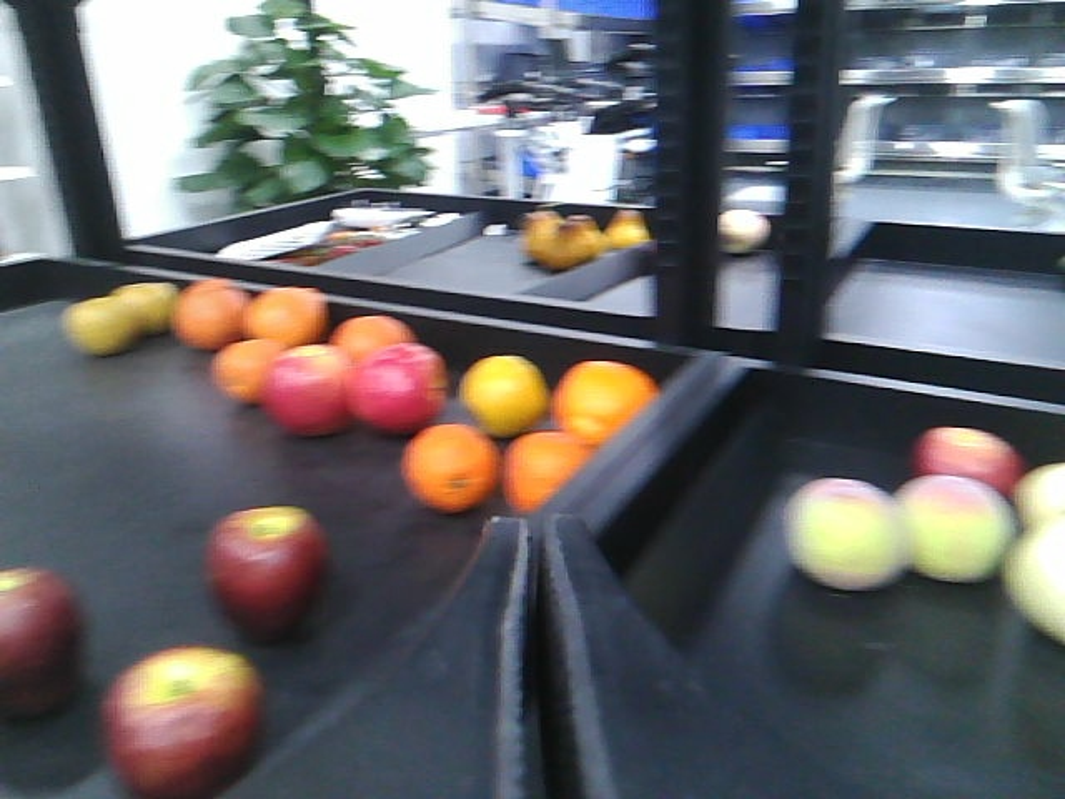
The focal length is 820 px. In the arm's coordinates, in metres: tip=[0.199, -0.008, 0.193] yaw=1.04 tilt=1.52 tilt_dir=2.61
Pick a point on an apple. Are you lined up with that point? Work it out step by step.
Apple: pixel (183, 711)
Where the gripper would land, going straight down: below the image
Gap right in the image ≈ -0.155 m
Gap up in the image ≈ 0.197 m
Image right, in the arm's axes = (cos(yaw), sin(yaw)) = (cos(1.04), sin(1.04)) = (0.506, 0.862)
Image up, in the arm's axes = (-sin(yaw), cos(yaw)) = (-0.862, 0.506)
Move = gap right × image right + gap up × image up = -0.155 × (0.506, 0.862) + 0.197 × (-0.862, 0.506) = (-0.248, -0.034) m
Goal = tip + move = (0.199, -0.008) + (-0.248, -0.034) = (-0.049, -0.042) m
Length of the move = √((-0.248)² + (-0.034)²) = 0.250 m
Lined up (within 0.02 m)? 0.250 ≥ 0.02, so no
